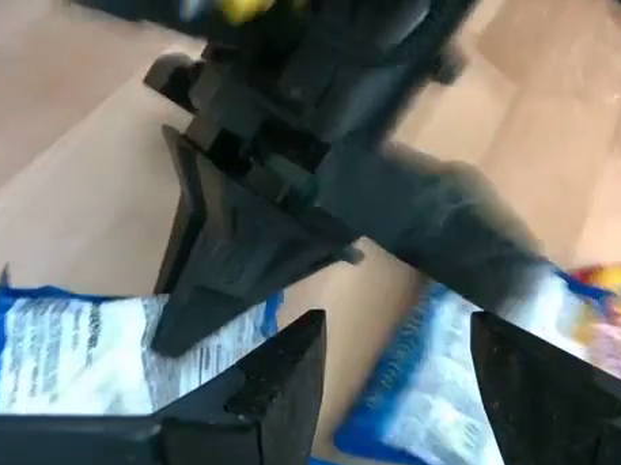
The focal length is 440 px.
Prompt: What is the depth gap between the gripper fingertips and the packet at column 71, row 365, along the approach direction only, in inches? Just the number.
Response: 1.5

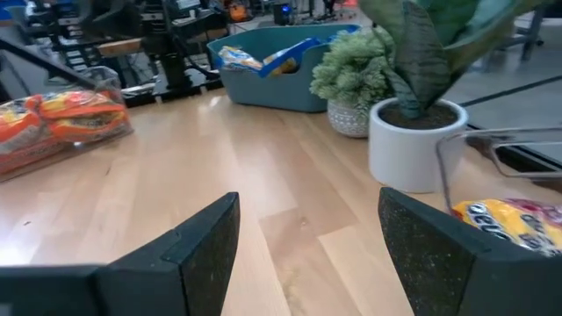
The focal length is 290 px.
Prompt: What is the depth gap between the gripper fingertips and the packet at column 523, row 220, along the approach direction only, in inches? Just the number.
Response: 2.3

